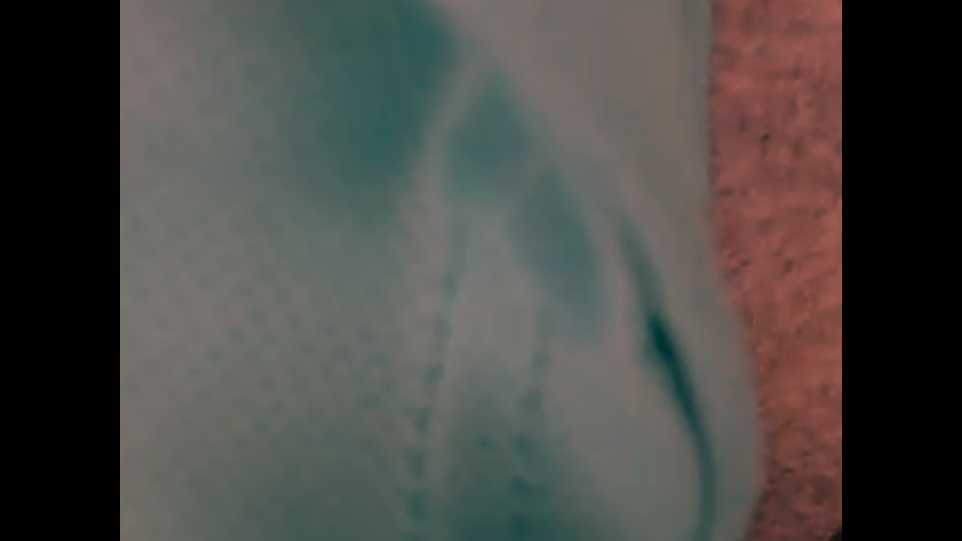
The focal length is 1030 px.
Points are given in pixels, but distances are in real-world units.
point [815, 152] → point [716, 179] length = 1.0 cm
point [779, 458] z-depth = 11.3 cm
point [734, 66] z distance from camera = 10.4 cm
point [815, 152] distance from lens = 10.5 cm
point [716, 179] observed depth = 10.6 cm
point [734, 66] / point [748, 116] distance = 0.5 cm
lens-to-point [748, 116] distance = 10.5 cm
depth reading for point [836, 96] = 10.4 cm
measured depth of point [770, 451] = 11.3 cm
